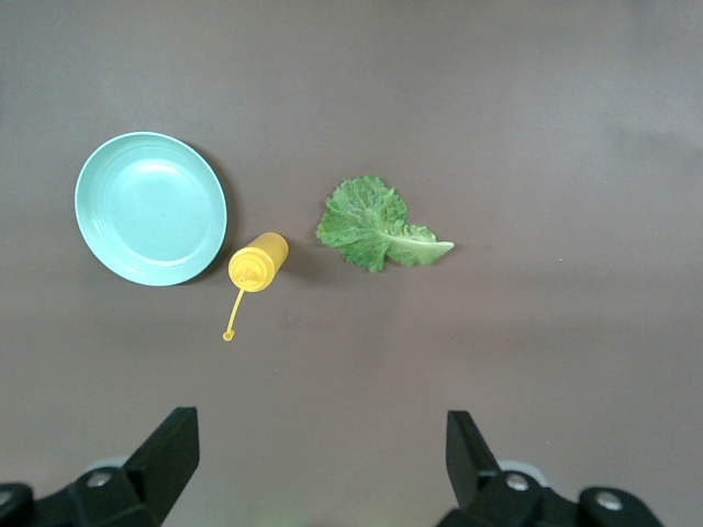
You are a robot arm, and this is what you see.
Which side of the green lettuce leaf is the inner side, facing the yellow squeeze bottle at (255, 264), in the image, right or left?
left
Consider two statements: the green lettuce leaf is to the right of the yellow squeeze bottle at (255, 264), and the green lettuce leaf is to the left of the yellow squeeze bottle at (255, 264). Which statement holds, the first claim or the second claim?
the first claim
